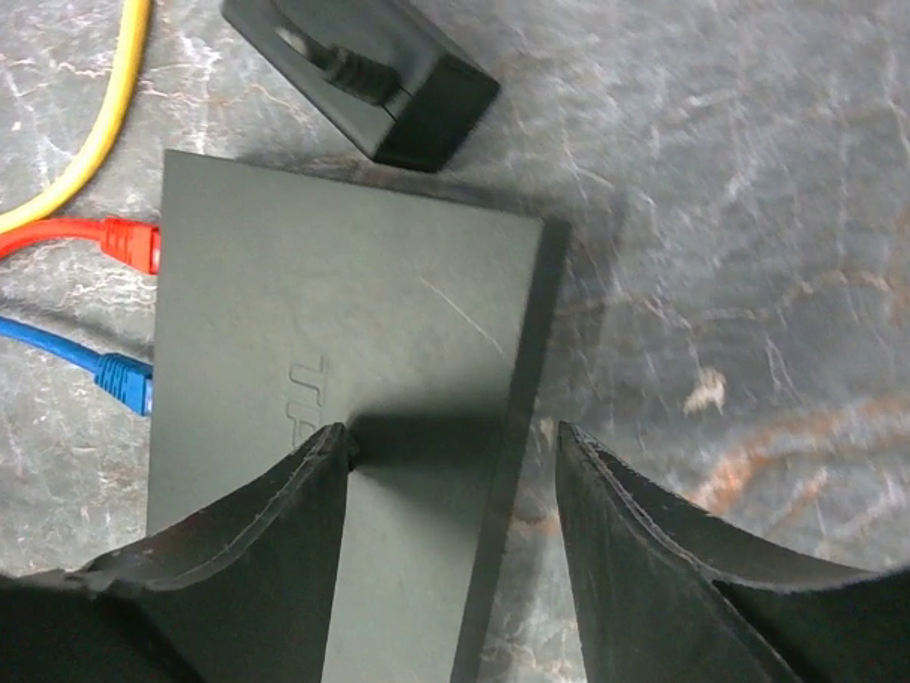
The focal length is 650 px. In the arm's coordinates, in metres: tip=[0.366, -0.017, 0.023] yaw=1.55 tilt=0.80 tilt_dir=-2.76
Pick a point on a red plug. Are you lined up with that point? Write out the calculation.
Red plug: at (132, 238)
Spot straight below the gripper: (453, 436)
Error right in the image ≈ -0.098 m
Error up in the image ≈ 0.046 m
Image right, in the arm's axes = (cos(yaw), sin(yaw)) = (cos(1.55), sin(1.55)) = (0.021, 1.000)
Image up, in the arm's axes = (-sin(yaw), cos(yaw)) = (-1.000, 0.021)
Move = error right × image right + error up × image up = -0.098 × (0.021, 1.000) + 0.046 × (-1.000, 0.021) = (-0.048, -0.097) m
Target = tip + move = (0.366, -0.017) + (-0.048, -0.097) = (0.318, -0.114) m
Distance to move = √((-0.048)² + (-0.097)²) = 0.108 m
Lined up (within 0.02 m)? 0.108 ≥ 0.02, so no
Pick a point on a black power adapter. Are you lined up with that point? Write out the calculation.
Black power adapter: at (365, 60)
Spot straight below the gripper: (453, 436)
Error right in the image ≈ -0.005 m
Error up in the image ≈ 0.075 m
Image right, in the arm's axes = (cos(yaw), sin(yaw)) = (cos(1.55), sin(1.55)) = (0.021, 1.000)
Image up, in the arm's axes = (-sin(yaw), cos(yaw)) = (-1.000, 0.021)
Move = error right × image right + error up × image up = -0.005 × (0.021, 1.000) + 0.075 × (-1.000, 0.021) = (-0.075, -0.003) m
Target = tip + move = (0.366, -0.017) + (-0.075, -0.003) = (0.291, -0.020) m
Distance to move = √((-0.075)² + (-0.003)²) = 0.075 m
Lined up (within 0.02 m)? 0.075 ≥ 0.02, so no
